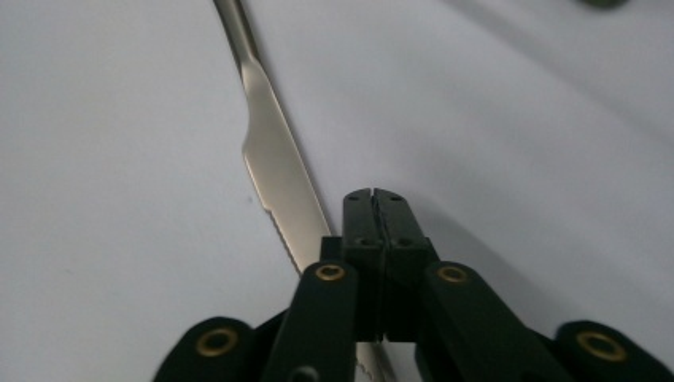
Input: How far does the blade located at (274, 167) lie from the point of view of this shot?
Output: 13.2 centimetres
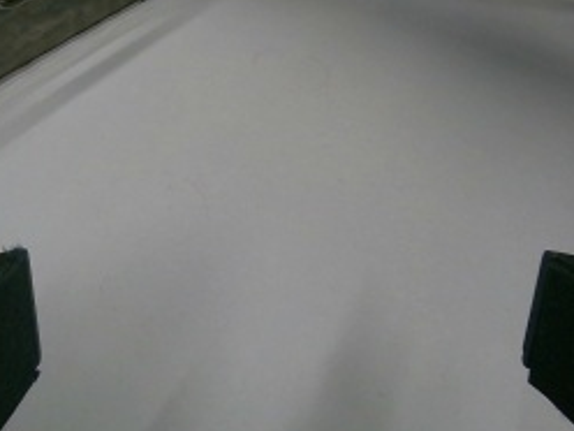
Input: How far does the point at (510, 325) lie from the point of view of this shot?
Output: 17.3 centimetres
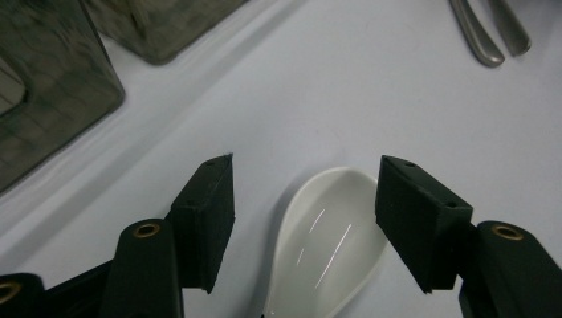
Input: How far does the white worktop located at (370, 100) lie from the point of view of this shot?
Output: 17.0 centimetres
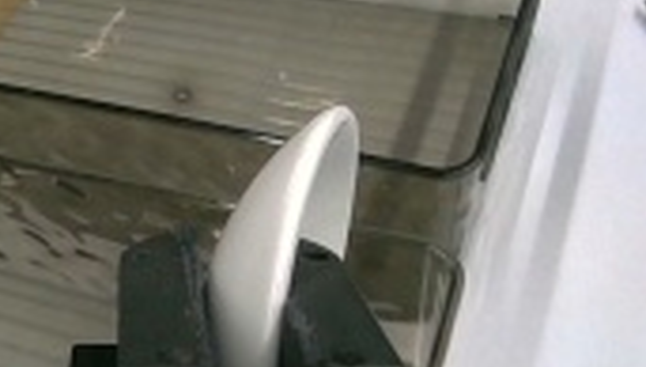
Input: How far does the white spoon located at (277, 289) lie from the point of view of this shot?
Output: 9.3 centimetres
